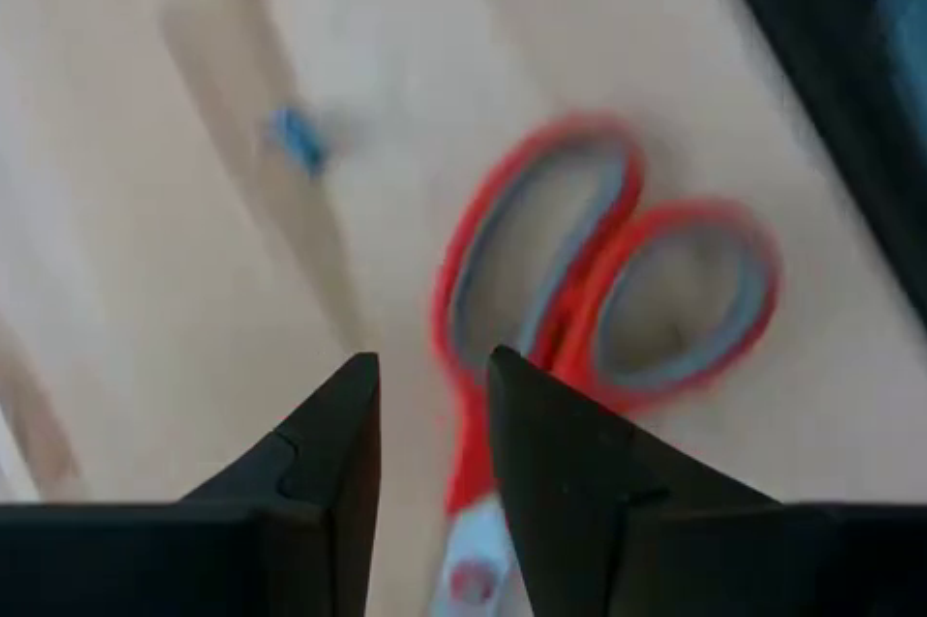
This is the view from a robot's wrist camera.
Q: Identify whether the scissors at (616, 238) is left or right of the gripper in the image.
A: right
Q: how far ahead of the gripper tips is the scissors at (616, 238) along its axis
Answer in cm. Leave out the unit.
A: 4.9
